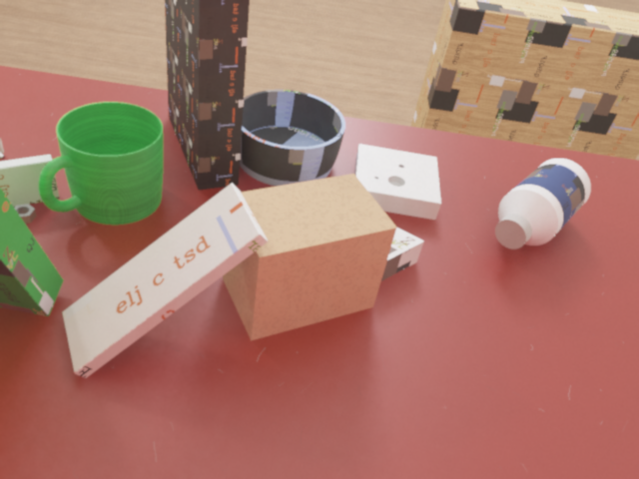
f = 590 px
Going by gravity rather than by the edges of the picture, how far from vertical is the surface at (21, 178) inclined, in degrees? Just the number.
0
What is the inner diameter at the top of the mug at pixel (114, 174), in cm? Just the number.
8.2
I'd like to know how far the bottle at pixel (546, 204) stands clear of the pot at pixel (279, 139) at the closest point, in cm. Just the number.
16.8
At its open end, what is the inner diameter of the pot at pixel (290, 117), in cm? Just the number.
10.7
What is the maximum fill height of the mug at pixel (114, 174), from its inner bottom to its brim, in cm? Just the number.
7.1
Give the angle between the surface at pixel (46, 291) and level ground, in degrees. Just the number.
90
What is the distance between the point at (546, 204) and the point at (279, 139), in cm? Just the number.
28.3
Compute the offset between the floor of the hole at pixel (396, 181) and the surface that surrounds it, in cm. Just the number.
0.8
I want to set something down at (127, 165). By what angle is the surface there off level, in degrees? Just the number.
89
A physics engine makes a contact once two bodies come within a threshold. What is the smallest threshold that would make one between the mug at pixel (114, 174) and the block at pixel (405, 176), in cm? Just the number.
18.2
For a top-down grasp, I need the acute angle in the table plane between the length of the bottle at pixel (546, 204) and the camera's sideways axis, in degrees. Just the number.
49
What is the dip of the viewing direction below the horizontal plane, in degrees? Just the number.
41
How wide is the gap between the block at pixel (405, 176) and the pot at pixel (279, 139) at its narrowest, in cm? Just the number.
2.0
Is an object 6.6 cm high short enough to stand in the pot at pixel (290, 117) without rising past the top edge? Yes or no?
no
